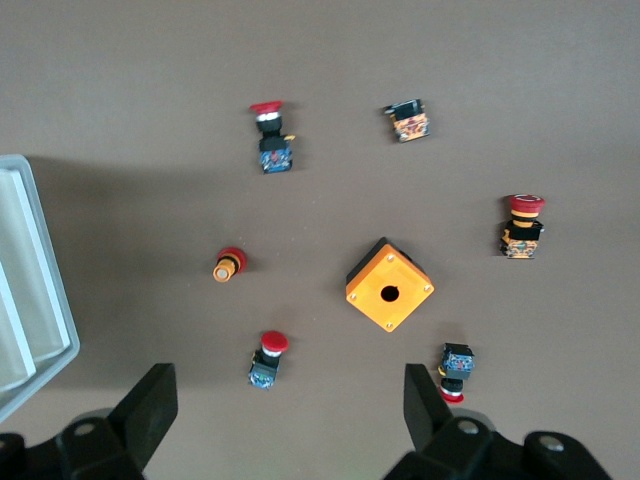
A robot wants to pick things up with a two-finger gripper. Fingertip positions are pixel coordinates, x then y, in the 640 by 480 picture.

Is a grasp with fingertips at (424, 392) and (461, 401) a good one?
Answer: No

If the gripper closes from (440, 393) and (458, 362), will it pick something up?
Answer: No

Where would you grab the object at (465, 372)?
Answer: [[443, 393], [462, 341]]

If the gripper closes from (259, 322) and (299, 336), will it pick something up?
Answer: No

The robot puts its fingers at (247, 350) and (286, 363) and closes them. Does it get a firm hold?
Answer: Yes

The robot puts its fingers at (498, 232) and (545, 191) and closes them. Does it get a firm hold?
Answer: No

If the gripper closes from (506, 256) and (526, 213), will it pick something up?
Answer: No

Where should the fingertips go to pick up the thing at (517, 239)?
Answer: [[495, 229], [544, 222]]

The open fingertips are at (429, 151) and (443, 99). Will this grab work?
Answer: No

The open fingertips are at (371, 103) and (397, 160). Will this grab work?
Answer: No

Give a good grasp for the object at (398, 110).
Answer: [[382, 127], [431, 113]]

